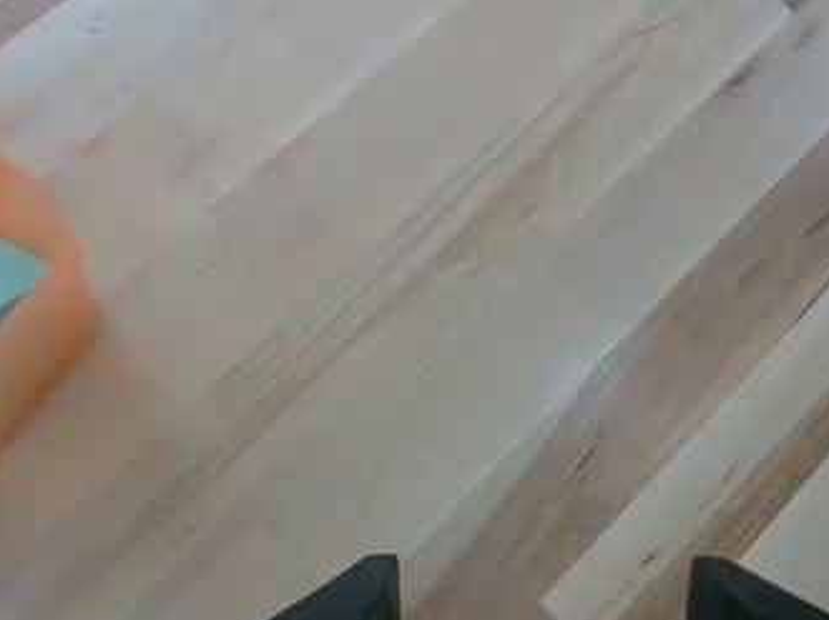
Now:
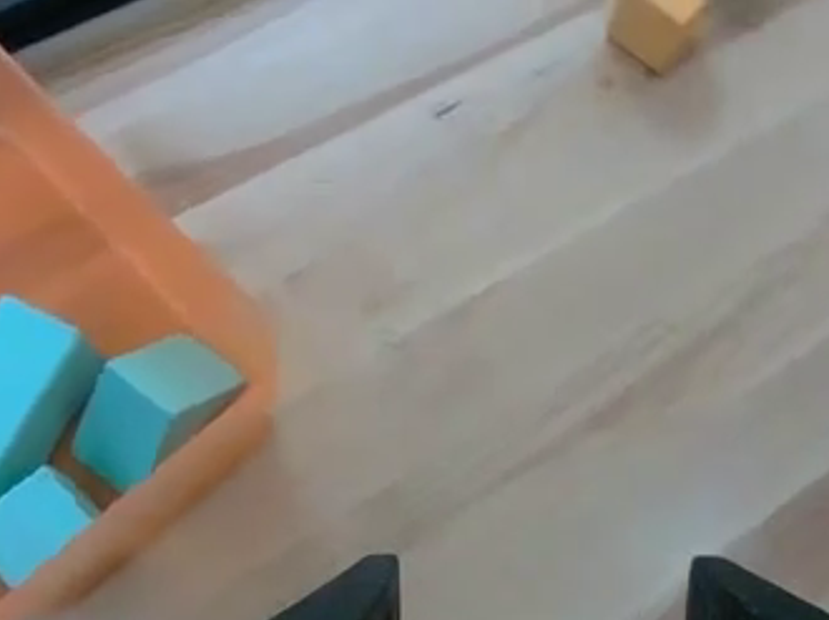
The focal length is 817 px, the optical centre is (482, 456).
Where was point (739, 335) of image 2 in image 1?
[586, 137]
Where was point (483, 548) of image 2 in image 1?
[352, 406]
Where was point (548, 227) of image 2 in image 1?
[363, 47]
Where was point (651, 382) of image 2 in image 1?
[501, 203]
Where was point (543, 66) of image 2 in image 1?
out of view
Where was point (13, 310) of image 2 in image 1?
out of view
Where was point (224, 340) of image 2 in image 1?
[20, 229]
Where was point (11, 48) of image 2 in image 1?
out of view
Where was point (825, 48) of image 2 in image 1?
out of view
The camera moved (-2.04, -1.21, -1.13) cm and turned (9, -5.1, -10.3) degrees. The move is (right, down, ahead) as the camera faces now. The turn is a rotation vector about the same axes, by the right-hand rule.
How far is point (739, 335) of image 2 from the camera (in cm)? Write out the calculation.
Match in image 1: (586, 137)
Lens distortion: small
Corrected for the turn = (586, 137) rotated by (-9, 5.1, 10.3) degrees = (697, 302)
Parallax in x = 697 − 739 = -42 px
Pixels from centre = 697 − 482 = 215 px
Depth = (focal length × move right − pixels from centre × move ahead) / parallax = (817 × (-2.04) − 215 × (-1.13)) / (-42) = (-1666.68 − (-242.95)) / (-42) = -1423.73 / (-42) = 33.9 cm
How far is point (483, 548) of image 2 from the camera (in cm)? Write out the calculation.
Match in image 1: (352, 406)
Lens distortion: small
Corrected for the turn = (352, 406) rotated by (-9, 5.1, 10.3) degrees = (425, 518)
Parallax in x = 425 − 483 = -58 px
Pixels from centre = 425 − 482 = -57 px
Depth = (focal length × move right − pixels from centre × move ahead) / parallax = (817 × (-2.04) − (-57) × (-1.13)) / (-58) = (-1666.68 − 64.41) / (-58) = -1731.09 / (-58) = 29.8 cm
